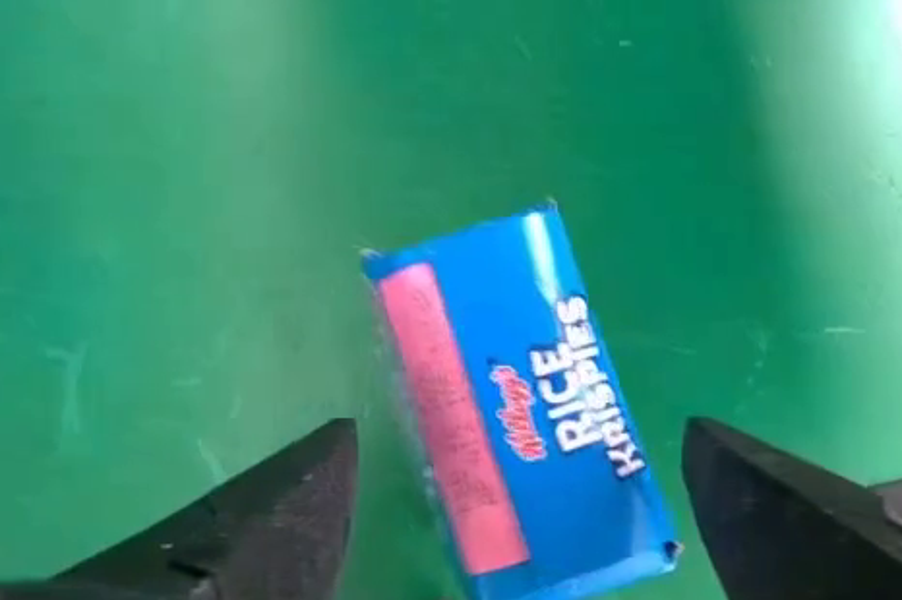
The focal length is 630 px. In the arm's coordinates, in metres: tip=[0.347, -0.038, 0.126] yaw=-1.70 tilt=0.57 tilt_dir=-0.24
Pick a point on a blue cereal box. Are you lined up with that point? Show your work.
Blue cereal box: at (539, 461)
Going straight down, the gripper lands at: (537, 454)
Error right in the picture ≈ 0.000 m
Error up in the picture ≈ -0.001 m
Picture right, in the arm's axes = (cos(yaw), sin(yaw)) = (cos(-1.70), sin(-1.70)) = (-0.129, -0.992)
Picture up, in the arm's axes = (-sin(yaw), cos(yaw)) = (0.992, -0.129)
Move = error right × picture right + error up × picture up = 0.000 × (-0.129, -0.992) + (-0.001) × (0.992, -0.129) = (-0.001, 0.000) m
New position = tip + move = (0.347, -0.038) + (-0.001, 0.000) = (0.346, -0.038) m
Length of the move = √((-0.001)² + 0.000²) = 0.001 m
Lined up (within 0.02 m)? 0.001 < 0.02, so yes
